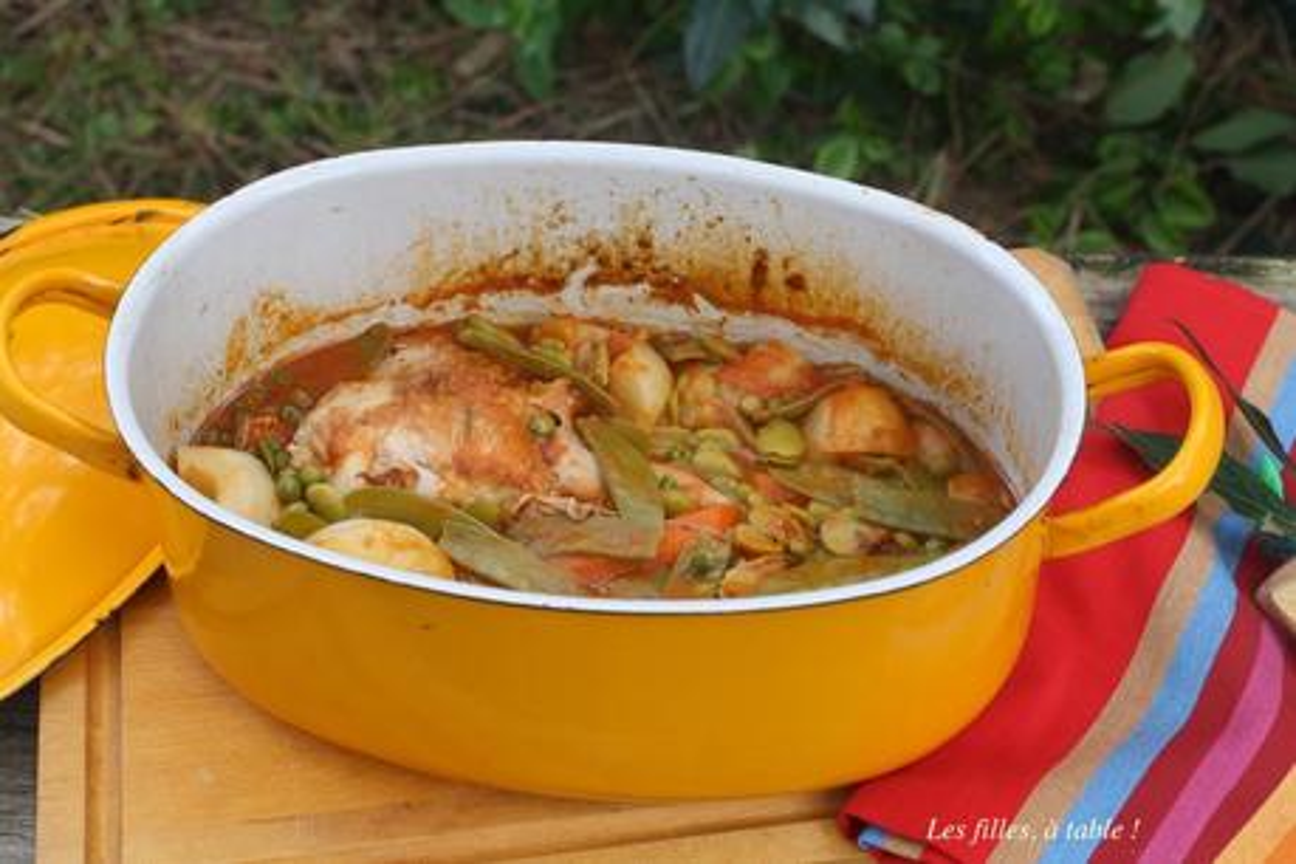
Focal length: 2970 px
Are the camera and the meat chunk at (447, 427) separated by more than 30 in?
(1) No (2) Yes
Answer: (2)
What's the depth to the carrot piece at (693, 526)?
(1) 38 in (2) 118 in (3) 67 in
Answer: (1)
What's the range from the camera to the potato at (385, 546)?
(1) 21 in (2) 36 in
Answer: (2)
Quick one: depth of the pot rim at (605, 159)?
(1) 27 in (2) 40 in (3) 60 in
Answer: (2)
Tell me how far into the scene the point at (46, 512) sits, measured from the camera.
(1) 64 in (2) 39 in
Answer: (2)
